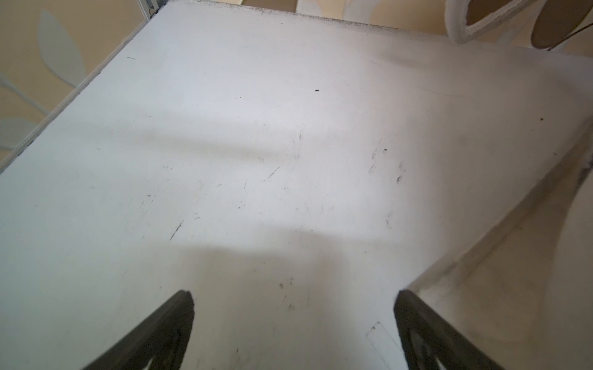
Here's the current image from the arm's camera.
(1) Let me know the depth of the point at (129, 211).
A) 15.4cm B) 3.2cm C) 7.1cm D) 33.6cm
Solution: A
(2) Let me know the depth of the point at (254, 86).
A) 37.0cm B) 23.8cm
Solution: B
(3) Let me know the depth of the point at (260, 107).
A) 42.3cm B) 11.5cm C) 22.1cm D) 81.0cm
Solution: C
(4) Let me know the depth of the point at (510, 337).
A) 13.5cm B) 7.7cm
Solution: A
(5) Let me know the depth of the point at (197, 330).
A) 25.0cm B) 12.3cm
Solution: B
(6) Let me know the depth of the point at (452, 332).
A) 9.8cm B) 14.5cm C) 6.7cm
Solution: C
